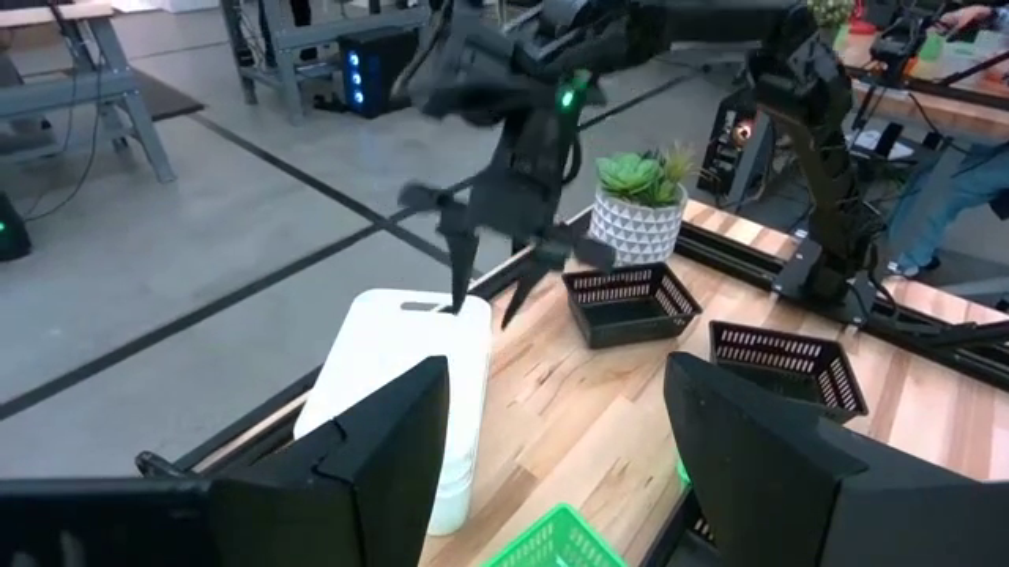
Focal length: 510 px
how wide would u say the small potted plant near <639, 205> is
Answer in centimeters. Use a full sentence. The width of the small potted plant near <639, 205> is 12.6 centimeters.
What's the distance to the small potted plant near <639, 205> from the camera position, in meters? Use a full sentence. Relative to the camera, the small potted plant near <639, 205> sits at a depth of 0.705 meters.
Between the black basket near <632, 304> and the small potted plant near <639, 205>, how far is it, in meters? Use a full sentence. As the crow flies, the small potted plant near <639, 205> to the black basket near <632, 304> is 0.140 meters.
